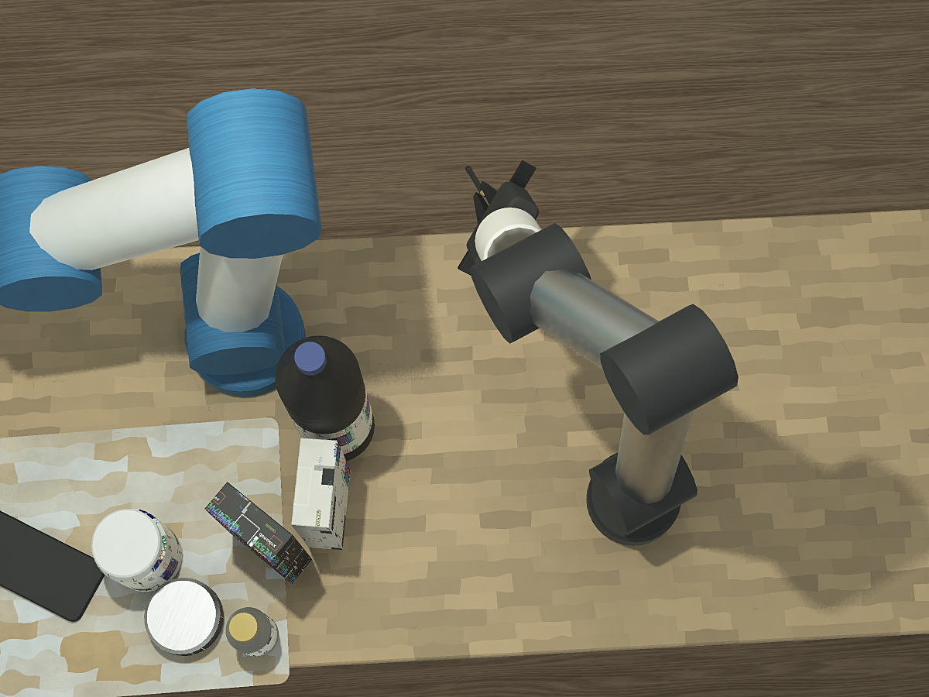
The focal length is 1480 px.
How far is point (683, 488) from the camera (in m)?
1.581
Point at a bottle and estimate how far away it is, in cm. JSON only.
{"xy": [251, 632], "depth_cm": 157.2}
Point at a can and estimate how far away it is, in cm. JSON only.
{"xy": [183, 616], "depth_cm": 165.1}
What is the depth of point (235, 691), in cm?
245.9
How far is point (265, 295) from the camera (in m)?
1.514
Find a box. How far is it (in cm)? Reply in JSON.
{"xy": [320, 494], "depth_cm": 155.1}
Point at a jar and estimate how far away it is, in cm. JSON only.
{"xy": [136, 550], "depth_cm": 158.9}
